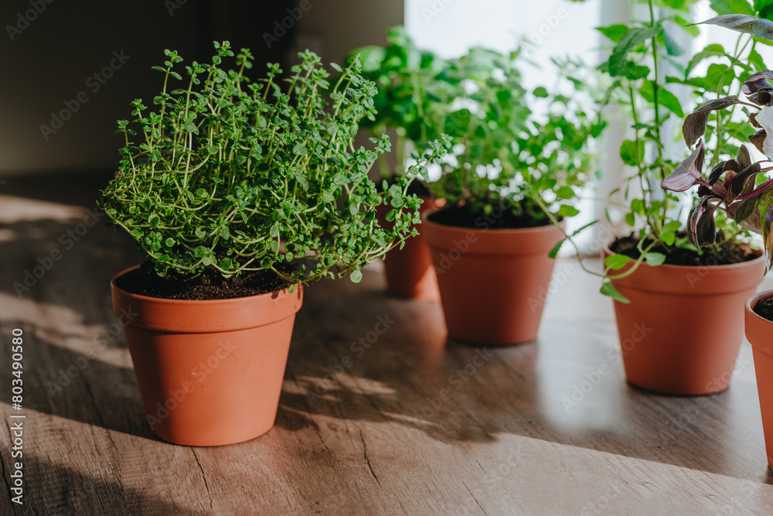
In this image, the depth of the pot rim @ <188, 301> is roughly 27.5 in.
The actual distance between the pot rim @ <188, 301> and the green herb plant @ <257, 172> is close to 4.2 in.
Measured across, the terracotta pot @ <208, 362> comes to 4.7 in.
